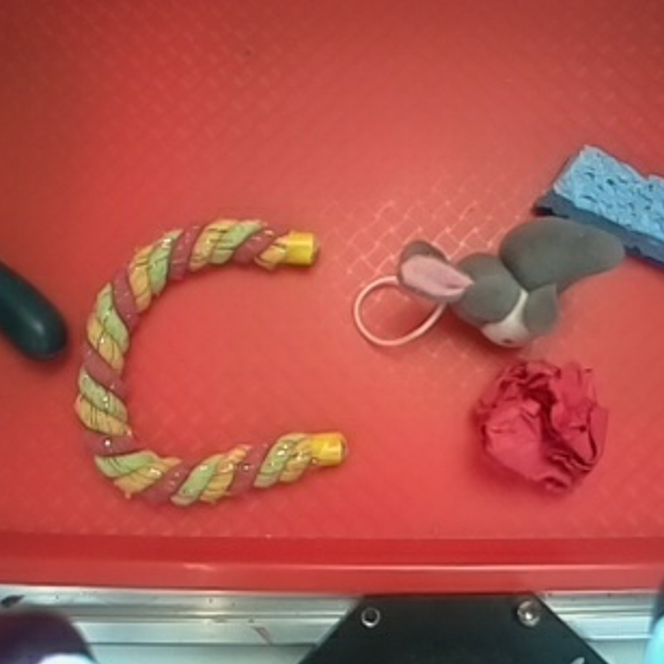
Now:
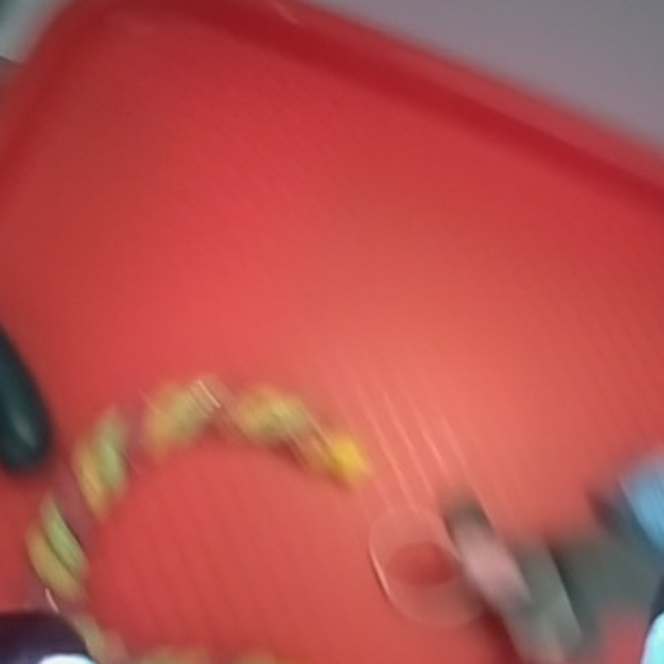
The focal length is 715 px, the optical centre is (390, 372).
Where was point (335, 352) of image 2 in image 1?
[262, 168]
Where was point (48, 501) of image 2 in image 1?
[81, 373]
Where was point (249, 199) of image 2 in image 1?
[144, 73]
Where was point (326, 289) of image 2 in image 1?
[236, 120]
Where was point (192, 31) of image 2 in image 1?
out of view
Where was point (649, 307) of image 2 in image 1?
[531, 20]
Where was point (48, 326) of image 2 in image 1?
[28, 240]
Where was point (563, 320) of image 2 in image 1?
[454, 63]
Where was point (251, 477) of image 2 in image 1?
[231, 295]
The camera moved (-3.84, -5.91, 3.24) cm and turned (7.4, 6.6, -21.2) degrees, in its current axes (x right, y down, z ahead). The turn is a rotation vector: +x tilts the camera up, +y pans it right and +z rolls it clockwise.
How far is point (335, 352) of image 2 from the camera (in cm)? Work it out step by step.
In image 1: (262, 168)
Lens distortion: small
Without the rotation = (262, 168) rotated by (-7.4, -6.6, 21.2) degrees = (248, 213)
Parallax in y = 213 - 352 = -139 px
Pixels from centre = 213 - 372 = -159 px
Depth = (focal length × move down - pixels from centre × move ahead) / parallax = (715 × (-5.91) - (-159) × 3.24) / (-139) = (-4225.65 - (-515.16)) / (-139) = -3710.49 / (-139) = 26.7 cm
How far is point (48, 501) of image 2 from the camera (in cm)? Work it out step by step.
In image 1: (81, 373)
Lens distortion: small
Without the rotation = (81, 373) rotated by (-7.4, -6.6, 21.2) degrees = (-15, 332)
Parallax in y = 332 - 501 = -169 px
Pixels from centre = 332 - 372 = -40 px
Depth = (focal length × move down - pixels from centre × move ahead) / parallax = (715 × (-5.91) - (-40) × 3.24) / (-169) = (-4225.65 - (-129.6)) / (-169) = -4096.05 / (-169) = 24.2 cm
